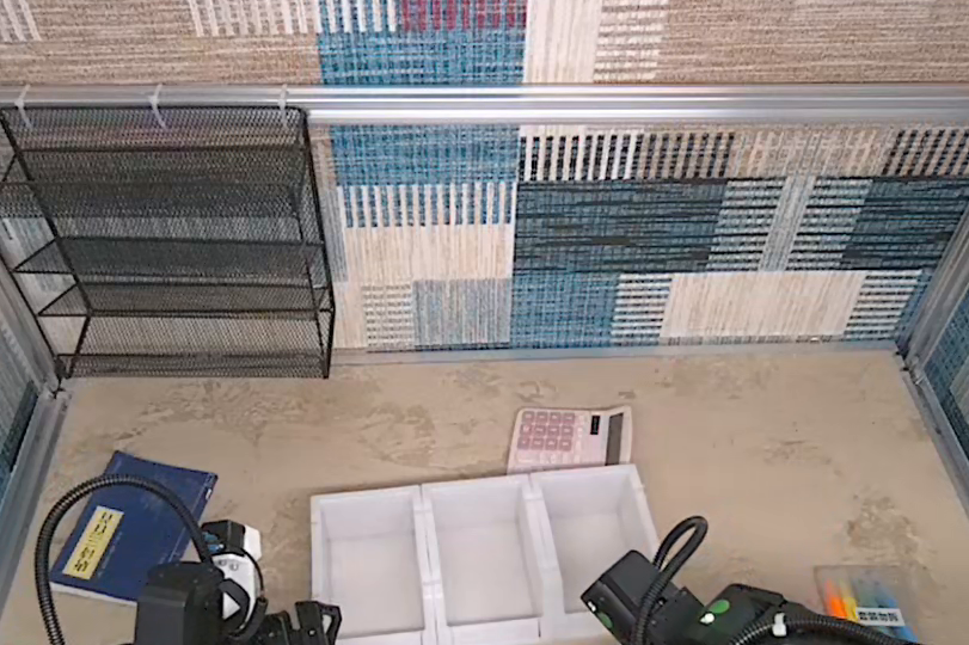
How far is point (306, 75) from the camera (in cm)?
95.3
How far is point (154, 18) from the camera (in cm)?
89.9
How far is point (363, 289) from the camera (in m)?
1.185
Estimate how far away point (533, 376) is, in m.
1.203
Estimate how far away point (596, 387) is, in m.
1.192
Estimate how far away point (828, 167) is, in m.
1.061
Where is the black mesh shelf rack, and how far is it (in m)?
(152, 241), 1.120 m
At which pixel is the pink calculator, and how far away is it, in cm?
(544, 436), 112.0 cm
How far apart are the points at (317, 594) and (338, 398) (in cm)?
34.8
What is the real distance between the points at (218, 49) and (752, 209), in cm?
64.3
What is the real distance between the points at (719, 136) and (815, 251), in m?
0.231
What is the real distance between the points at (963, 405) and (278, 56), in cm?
94.6
